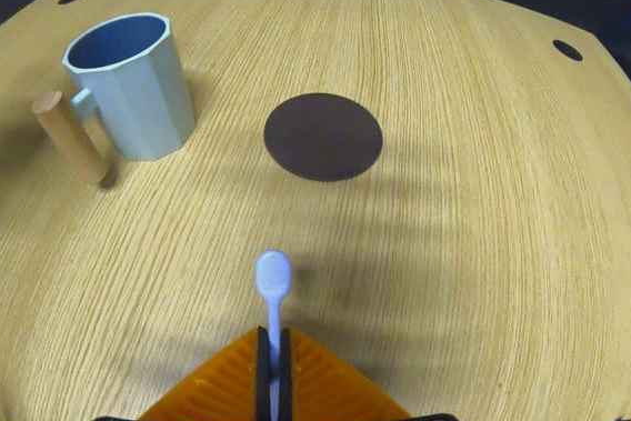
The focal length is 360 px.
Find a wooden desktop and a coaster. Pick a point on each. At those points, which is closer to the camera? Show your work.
Wooden desktop: pixel (498, 218), depth ≈ 20.8 cm
Coaster: pixel (323, 137), depth ≈ 25.5 cm
Compare the depths: 20.8 < 25.5
Closer to the camera: wooden desktop
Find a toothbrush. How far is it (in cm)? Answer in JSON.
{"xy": [273, 280], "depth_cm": 13.7}
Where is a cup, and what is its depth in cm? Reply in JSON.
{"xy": [127, 84], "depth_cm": 18.7}
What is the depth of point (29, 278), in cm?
20.0
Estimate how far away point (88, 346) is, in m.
0.174
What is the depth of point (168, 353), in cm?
17.3
